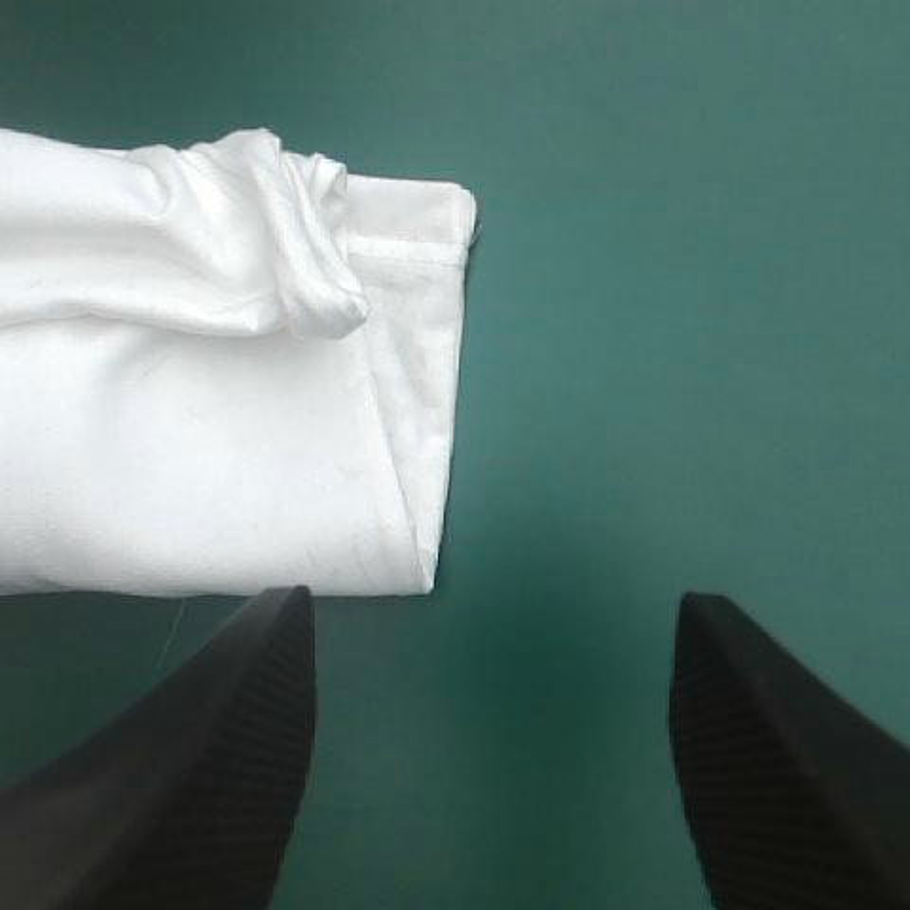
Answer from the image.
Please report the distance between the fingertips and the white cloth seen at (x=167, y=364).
About 186 mm
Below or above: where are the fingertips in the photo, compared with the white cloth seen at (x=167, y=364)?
Below
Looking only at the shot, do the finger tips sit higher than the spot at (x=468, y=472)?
No
